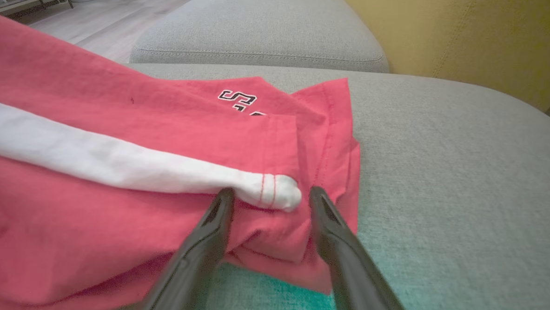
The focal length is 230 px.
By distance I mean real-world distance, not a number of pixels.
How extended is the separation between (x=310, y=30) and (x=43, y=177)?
1.666 ft

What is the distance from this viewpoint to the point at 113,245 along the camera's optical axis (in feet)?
0.269

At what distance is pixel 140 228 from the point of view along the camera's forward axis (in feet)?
0.293

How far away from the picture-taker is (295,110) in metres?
0.164

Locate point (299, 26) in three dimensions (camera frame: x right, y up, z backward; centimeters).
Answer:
(4.9, 26.4, -49.8)

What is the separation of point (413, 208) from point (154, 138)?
6.01 inches

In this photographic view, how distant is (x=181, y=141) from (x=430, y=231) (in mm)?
146

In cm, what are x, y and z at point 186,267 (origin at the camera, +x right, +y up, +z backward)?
(-2.6, -3.4, -6.5)

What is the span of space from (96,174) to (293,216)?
0.090 metres

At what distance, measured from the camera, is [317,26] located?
50.9cm

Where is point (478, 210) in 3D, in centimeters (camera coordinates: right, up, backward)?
(12.7, -3.4, -14.0)

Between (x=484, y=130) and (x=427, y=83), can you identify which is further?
(x=427, y=83)

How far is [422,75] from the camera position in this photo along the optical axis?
470 mm

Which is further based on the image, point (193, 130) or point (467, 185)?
point (467, 185)

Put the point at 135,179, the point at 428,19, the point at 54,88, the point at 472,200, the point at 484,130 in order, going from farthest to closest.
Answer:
the point at 428,19 → the point at 484,130 → the point at 472,200 → the point at 54,88 → the point at 135,179

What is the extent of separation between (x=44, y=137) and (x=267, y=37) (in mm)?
437

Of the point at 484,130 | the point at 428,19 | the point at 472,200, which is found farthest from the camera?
the point at 428,19

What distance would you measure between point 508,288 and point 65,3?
3.634 metres

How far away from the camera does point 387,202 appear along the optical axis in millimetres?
139

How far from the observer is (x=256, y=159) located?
115mm

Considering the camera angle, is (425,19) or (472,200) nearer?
(472,200)

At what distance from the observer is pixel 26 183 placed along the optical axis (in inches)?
3.56

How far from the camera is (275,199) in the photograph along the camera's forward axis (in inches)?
3.88
